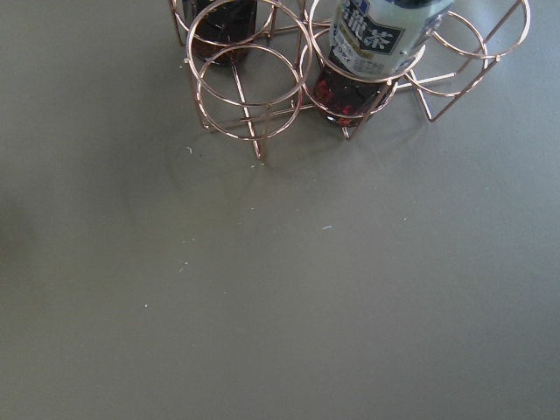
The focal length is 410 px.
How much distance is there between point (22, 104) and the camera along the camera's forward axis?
1.227 feet

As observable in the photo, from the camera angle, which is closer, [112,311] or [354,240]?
[112,311]

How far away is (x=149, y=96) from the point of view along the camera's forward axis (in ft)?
1.272

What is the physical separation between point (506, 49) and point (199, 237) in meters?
0.381

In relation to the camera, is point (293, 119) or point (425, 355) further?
point (293, 119)

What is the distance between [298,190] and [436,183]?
0.446 ft

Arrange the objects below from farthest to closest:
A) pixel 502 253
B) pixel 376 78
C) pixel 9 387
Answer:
1. pixel 502 253
2. pixel 9 387
3. pixel 376 78

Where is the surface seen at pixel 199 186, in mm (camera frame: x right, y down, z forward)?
(-74, -24, 375)

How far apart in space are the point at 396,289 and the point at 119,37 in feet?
1.178

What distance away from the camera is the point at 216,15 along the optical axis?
33.5 centimetres

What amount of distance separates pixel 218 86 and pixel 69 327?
0.835 feet

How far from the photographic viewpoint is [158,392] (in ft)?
1.106

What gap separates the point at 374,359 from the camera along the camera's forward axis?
35.9 centimetres

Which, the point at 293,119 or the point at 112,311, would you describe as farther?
the point at 293,119

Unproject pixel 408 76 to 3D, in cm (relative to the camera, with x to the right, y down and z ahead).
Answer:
(12.5, -13.3, 39.8)

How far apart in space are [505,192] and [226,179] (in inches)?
10.83

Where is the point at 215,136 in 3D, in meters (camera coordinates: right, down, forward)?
(-0.061, -0.072, 0.386)

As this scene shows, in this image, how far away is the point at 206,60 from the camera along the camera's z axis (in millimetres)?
391

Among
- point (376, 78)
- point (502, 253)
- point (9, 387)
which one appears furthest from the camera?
point (502, 253)

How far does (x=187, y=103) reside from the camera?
0.390 metres

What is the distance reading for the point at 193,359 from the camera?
0.345 metres

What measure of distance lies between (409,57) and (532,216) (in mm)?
231

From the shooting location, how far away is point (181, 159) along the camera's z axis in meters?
0.378
